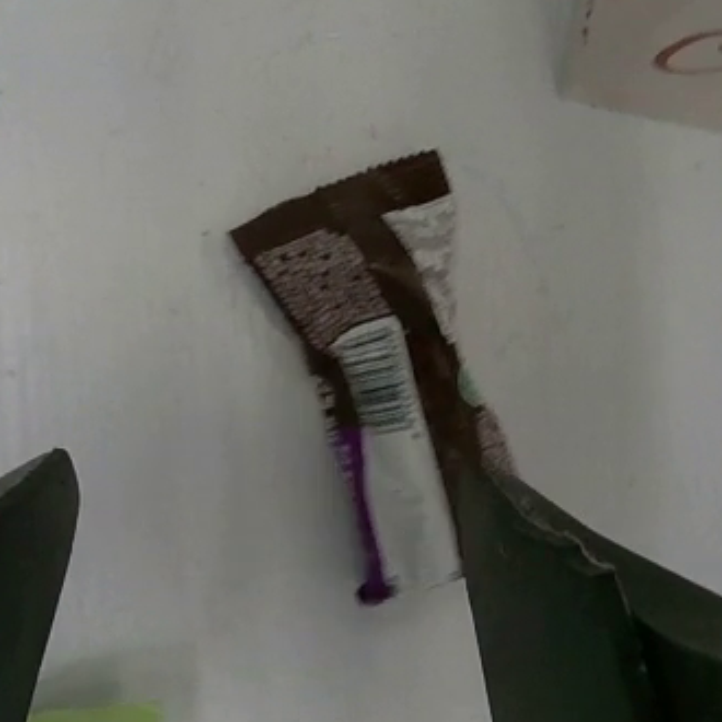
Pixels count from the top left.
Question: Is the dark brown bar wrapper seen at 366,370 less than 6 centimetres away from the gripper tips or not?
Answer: no

